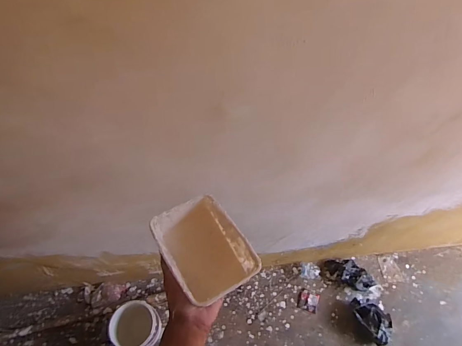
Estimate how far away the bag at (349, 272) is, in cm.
147.6
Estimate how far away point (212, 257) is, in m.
0.471
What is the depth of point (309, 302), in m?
1.450
